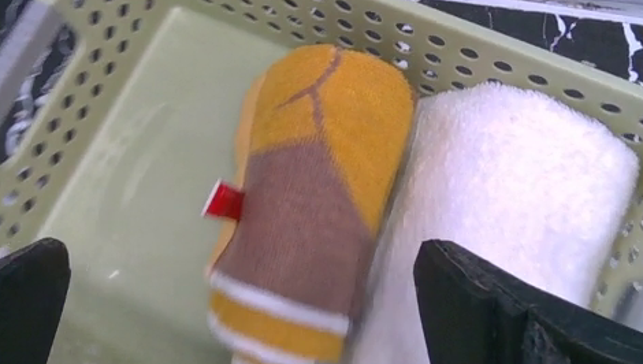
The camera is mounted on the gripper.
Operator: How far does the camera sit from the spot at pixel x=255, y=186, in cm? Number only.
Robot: 25.9
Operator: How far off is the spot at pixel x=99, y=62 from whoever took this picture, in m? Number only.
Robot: 0.315
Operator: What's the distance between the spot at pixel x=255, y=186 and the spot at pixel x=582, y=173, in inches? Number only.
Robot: 5.3
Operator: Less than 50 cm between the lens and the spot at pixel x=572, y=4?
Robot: Yes
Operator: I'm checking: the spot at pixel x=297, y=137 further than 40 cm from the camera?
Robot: No
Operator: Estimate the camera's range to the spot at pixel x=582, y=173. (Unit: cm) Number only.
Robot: 24.8
